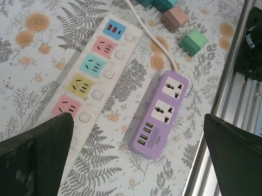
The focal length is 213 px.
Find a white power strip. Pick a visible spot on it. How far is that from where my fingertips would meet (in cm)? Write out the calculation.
Where the fingertips would meet: at (137, 117), depth ≈ 14.9 cm
White power strip: at (97, 63), depth ≈ 36.3 cm
Forward = object depth - fingertip depth = 36.3 - 14.9 = 21.4 cm
Right of the fingertips ≈ -6.7 cm
Down from the fingertips ≈ -6.5 cm
Straight-line distance = sqrt(forward^2 + right^2 + down^2) = sqrt(21.4^2 + (-6.7)^2 + (-6.5)^2) = 23.3 cm
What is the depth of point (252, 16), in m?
0.520
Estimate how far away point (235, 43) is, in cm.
49.0
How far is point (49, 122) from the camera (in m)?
0.123
